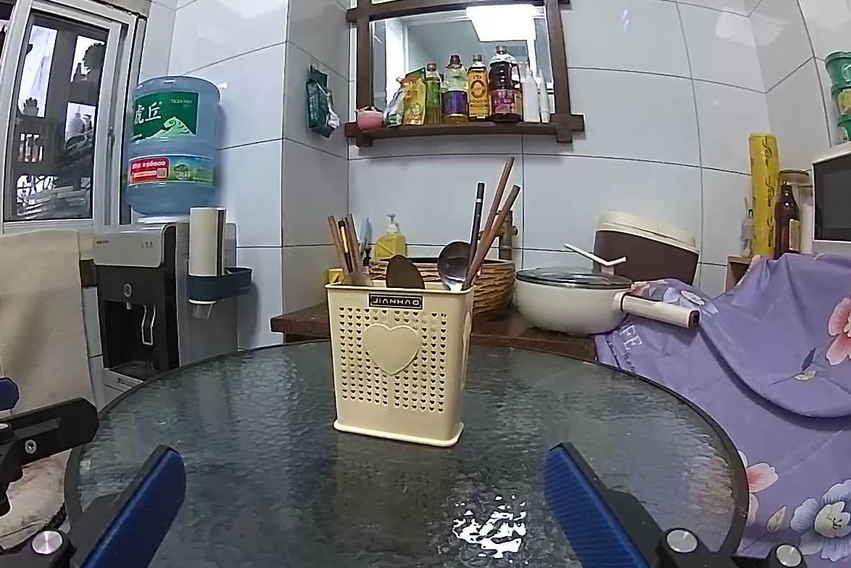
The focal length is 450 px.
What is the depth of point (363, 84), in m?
1.400
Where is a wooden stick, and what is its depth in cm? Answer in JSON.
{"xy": [493, 230], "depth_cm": 42.5}
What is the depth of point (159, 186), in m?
1.049
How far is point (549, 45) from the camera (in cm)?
112.3
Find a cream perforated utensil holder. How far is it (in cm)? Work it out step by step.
Location: (396, 342)
Edges: (333, 365), (465, 365)
Size in pixels = 465 - 333 = 132 px
Actual size ≈ 13.4 cm
Depth = focal length × actual size / size in pixels = 450 × 13.4 / 132 = 45.7 cm
